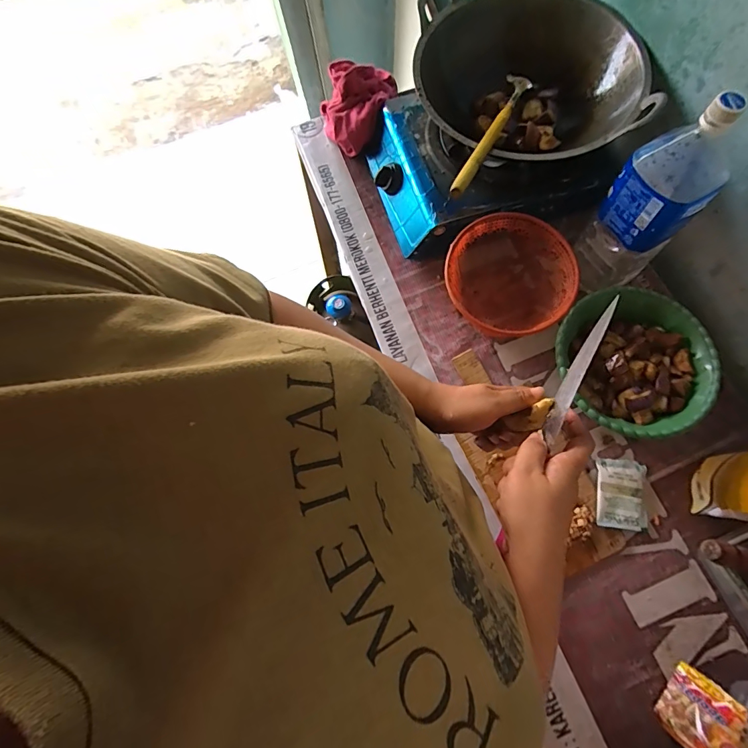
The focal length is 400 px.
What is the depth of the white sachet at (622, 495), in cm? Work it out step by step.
Edge pixels: (622, 458), (622, 530)
Actual size ≈ 10.3 cm
Size in the image = 530 − 458 = 72 px
Distance = focal length × actual size ÷ size in the image = 400 × 10.3 ÷ 72 = 57.2 cm
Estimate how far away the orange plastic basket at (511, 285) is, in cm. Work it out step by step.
Edge pixels: (443, 276), (580, 276)
Actual size ≈ 21.6 cm
Size in the image = 580 − 443 = 137 px
Distance = focal length × actual size ÷ size in the image = 400 × 21.6 ÷ 137 = 63.1 cm
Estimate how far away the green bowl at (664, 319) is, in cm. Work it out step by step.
Edge pixels: (555, 362), (720, 363)
Actual size ≈ 24.5 cm
Size in the image = √((720 − 555)² + (363 − 362)²) = 165 px
Distance = focal length × actual size ÷ size in the image = 400 × 24.5 ÷ 165 = 59.4 cm
